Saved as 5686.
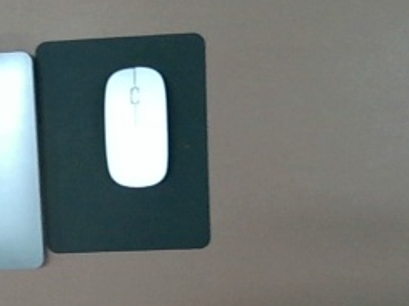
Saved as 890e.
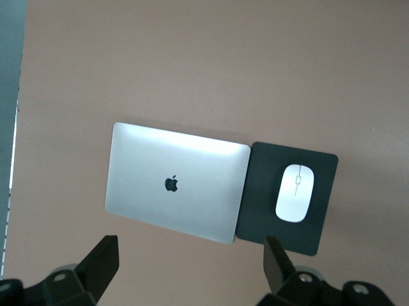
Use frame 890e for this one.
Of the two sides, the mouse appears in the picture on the right.
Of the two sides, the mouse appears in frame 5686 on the left.
